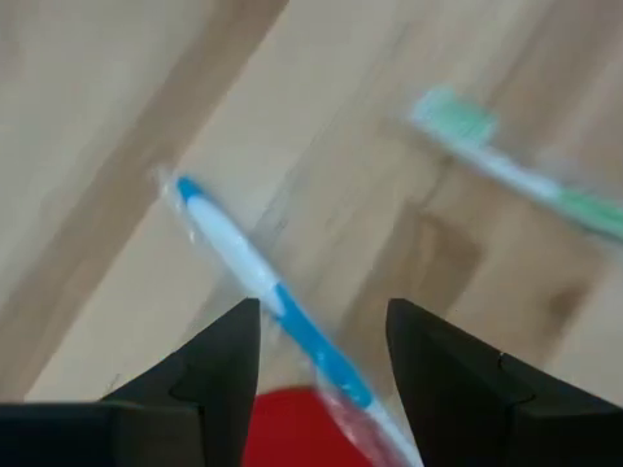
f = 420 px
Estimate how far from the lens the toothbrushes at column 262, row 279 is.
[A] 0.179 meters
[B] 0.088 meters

A

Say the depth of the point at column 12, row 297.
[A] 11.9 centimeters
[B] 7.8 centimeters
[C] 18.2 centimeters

C

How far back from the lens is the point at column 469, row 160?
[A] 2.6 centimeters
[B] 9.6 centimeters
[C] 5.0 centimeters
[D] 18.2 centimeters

D

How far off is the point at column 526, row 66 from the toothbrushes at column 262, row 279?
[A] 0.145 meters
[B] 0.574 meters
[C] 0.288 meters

A

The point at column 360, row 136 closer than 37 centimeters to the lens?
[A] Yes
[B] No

A

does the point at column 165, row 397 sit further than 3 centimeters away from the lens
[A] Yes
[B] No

A

